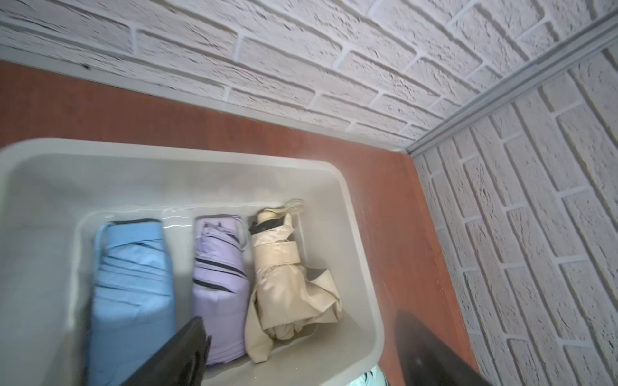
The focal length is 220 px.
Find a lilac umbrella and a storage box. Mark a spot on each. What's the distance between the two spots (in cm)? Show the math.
Lilac umbrella: at (217, 284), depth ~ 26.1 cm
Storage box: at (364, 267), depth ~ 24.6 cm
Offset in the image plane ~ 17.4 cm
Depth offset = 26.1 - 24.6 = 1.5 cm
Distance = sqrt(offset in the image plane**2 + depth offset**2) = sqrt(17.4**2 + 1.5**2) = 17.5 cm
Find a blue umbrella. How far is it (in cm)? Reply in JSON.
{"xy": [133, 284], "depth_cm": 22.8}
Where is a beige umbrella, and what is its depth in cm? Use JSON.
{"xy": [284, 284], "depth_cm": 27.5}
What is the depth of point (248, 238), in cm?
33.1
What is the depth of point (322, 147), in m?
0.49
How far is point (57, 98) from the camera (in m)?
0.28
